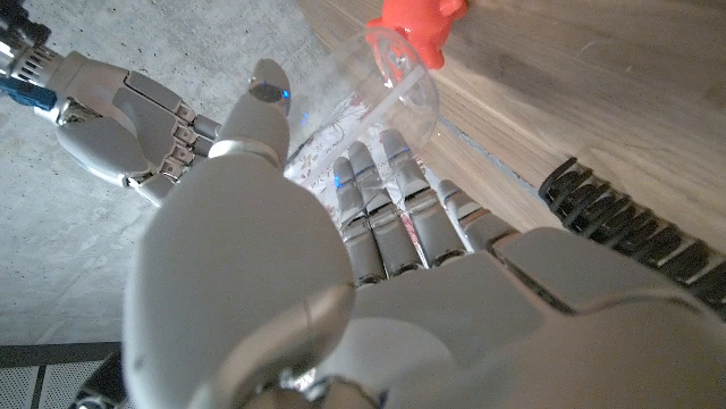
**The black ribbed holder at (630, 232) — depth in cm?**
15.4 cm

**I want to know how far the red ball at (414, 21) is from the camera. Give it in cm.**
15.5 cm

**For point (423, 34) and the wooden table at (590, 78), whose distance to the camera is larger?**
point (423, 34)

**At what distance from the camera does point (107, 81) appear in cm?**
23.7 cm

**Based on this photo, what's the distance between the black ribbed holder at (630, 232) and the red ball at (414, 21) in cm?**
17.7 cm

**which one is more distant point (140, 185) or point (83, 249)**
point (83, 249)

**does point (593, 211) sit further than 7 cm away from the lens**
yes

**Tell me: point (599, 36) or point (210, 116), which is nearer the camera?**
point (599, 36)

